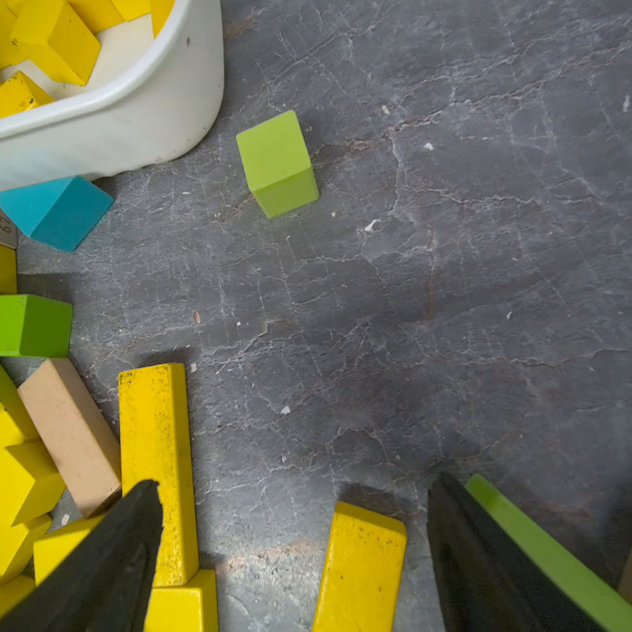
[request] Slicing the image top to bottom at a point between the yellow block at (152, 389) and the green cube at (272, 146), would the green cube at (272, 146) be in the right or left half?
[reply] Right
[request] After a horizontal flip of this photo, the yellow block at (152, 389) would be on which side of the gripper: left or right?
[reply] Right
